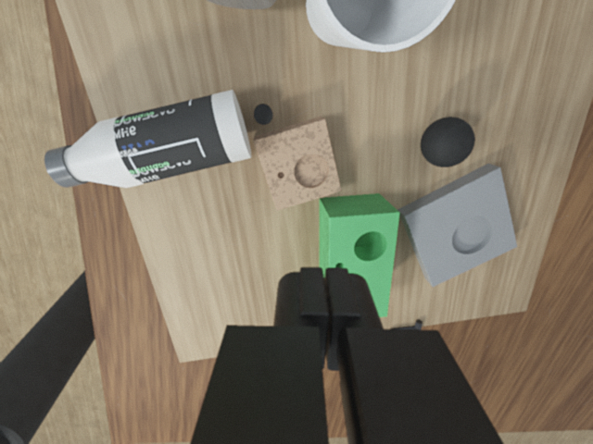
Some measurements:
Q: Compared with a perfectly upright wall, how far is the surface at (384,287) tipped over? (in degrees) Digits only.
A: 90
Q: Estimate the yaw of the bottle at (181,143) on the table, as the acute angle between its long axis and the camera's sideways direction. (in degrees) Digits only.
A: 12
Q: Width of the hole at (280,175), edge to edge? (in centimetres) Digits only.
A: 0.6
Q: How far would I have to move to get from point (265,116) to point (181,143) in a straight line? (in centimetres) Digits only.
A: 7.2
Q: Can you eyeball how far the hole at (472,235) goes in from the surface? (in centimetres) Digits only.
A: 0.8
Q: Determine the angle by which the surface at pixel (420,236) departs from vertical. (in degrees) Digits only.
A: 90
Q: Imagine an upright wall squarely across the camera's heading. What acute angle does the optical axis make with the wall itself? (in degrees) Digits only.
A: 26
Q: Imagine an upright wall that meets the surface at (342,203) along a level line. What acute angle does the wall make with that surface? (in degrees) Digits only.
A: 0
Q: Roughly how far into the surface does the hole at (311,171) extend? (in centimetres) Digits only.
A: 0.6
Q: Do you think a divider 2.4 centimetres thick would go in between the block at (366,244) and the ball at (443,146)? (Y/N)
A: Y
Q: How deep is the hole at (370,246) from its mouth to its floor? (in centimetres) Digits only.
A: 2.6
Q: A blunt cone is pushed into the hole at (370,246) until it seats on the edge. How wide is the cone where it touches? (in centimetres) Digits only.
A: 3.0
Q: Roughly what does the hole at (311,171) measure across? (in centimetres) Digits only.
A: 3.0
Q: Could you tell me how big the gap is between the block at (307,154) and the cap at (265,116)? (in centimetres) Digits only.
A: 0.8
